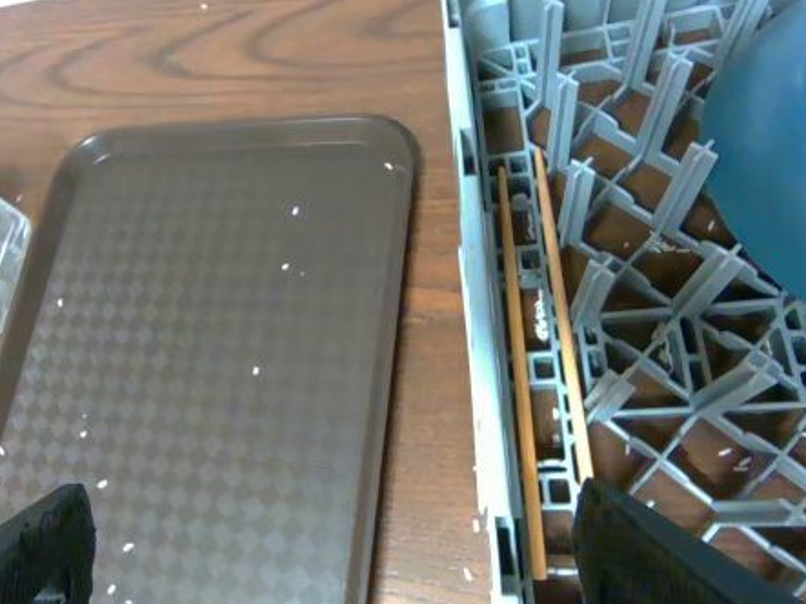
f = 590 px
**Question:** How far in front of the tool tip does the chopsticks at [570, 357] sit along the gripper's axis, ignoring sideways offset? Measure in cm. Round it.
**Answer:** 22

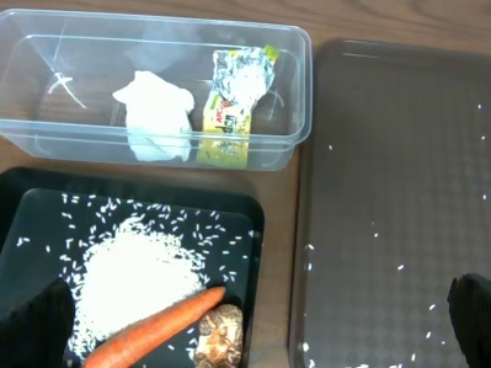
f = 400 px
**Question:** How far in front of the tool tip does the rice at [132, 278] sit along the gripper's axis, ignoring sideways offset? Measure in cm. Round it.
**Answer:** 23

